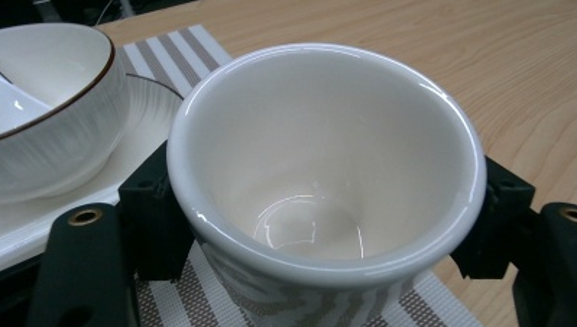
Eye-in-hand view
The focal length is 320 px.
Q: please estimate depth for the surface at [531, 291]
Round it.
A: around 0.07 m
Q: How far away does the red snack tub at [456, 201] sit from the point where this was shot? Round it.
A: not in frame
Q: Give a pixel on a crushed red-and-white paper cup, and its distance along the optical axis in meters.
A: not found
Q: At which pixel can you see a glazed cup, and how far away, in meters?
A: [324, 184], 0.14 m
